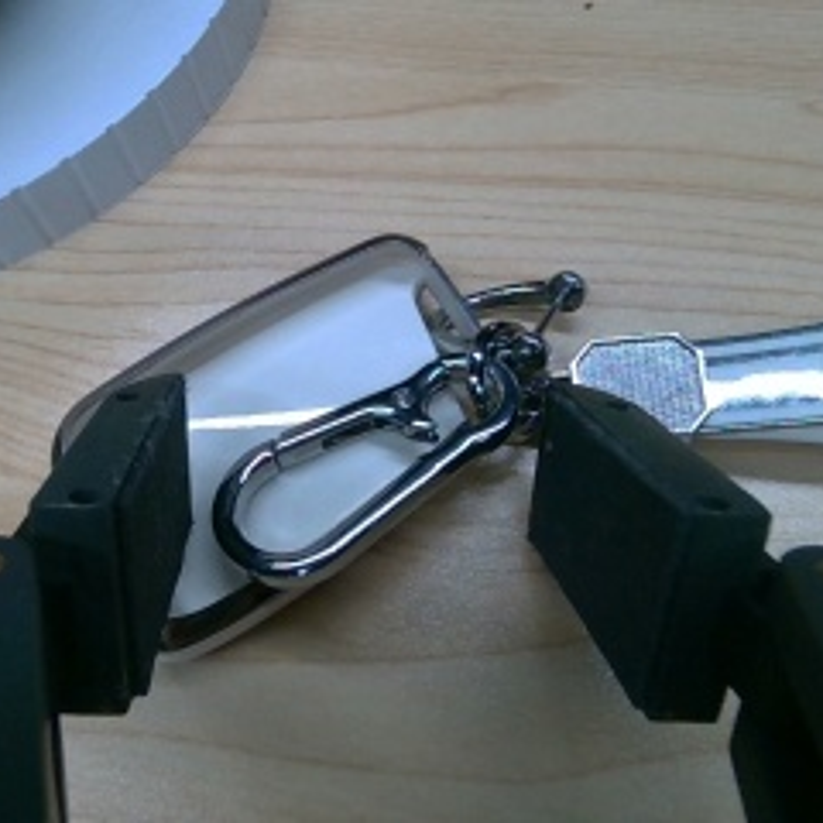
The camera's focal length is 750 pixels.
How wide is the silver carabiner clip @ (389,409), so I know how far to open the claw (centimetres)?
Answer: 1.8 cm
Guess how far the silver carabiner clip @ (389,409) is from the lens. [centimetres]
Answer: 10.8 cm
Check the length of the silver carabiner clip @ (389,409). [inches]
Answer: 1.6 in
